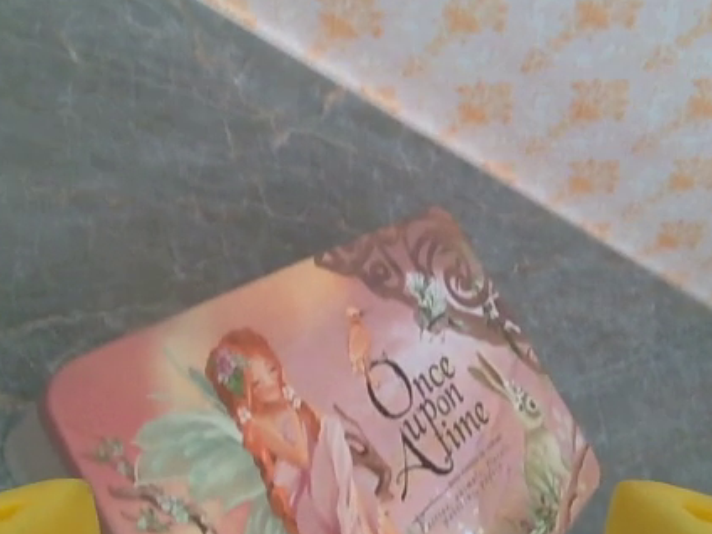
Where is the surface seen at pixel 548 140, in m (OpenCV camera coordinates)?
(0.172, -0.114, 0.595)

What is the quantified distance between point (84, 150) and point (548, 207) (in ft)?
1.443

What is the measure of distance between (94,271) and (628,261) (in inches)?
21.34

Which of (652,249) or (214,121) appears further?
(652,249)

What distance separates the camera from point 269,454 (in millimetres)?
248

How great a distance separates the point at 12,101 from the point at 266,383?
0.692ft

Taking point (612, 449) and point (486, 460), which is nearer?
point (486, 460)

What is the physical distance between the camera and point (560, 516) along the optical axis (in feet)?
1.087

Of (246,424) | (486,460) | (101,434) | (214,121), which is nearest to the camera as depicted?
(101,434)

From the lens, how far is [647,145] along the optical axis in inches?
23.39

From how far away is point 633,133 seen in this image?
58.3 centimetres

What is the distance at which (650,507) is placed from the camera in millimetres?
83

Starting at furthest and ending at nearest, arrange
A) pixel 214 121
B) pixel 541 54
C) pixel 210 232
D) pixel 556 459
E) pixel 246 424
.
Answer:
pixel 541 54
pixel 214 121
pixel 210 232
pixel 556 459
pixel 246 424

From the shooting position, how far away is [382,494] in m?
0.272

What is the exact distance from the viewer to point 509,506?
31.4 cm

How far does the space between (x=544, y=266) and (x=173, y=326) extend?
1.339ft

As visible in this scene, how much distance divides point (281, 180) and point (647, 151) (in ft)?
1.178

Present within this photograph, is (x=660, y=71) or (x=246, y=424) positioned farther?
(x=660, y=71)

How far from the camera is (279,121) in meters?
0.456

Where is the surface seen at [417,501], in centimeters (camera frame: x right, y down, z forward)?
(2.6, 10.0, 28.2)

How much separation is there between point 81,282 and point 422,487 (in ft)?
0.621

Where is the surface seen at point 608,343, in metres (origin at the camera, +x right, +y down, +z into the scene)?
(0.225, 0.068, 0.592)

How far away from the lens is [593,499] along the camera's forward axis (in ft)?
1.603
